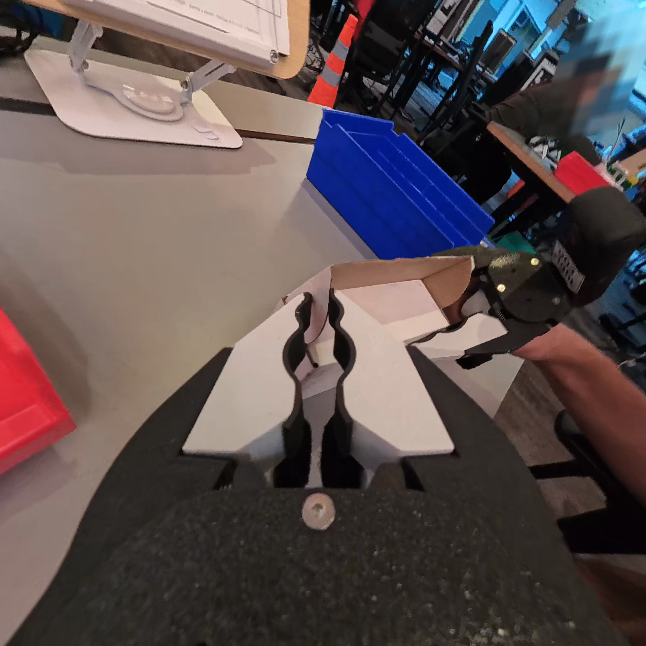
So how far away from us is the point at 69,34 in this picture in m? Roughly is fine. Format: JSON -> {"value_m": 1.42}
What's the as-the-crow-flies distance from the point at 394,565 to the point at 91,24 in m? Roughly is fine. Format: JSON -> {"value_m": 0.46}
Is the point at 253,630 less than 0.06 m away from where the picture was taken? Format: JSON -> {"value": true}
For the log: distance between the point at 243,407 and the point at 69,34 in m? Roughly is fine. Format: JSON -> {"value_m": 2.43}
